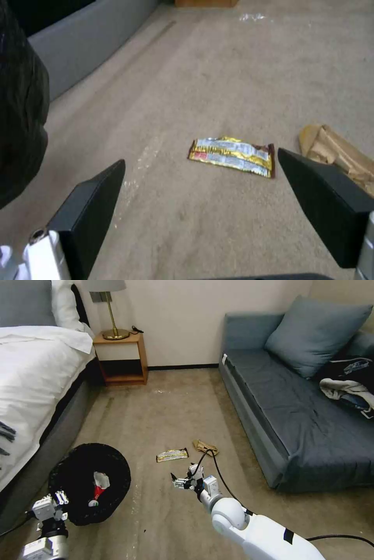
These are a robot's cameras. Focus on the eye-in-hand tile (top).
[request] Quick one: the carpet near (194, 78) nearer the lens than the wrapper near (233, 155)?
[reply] no
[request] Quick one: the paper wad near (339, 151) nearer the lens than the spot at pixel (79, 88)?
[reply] yes
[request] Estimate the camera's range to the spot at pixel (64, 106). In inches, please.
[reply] 27.9 inches
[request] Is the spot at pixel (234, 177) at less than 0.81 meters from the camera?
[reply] yes
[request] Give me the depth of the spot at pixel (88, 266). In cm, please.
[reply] 8.5 centimeters
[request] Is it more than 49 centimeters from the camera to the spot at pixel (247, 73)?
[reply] yes
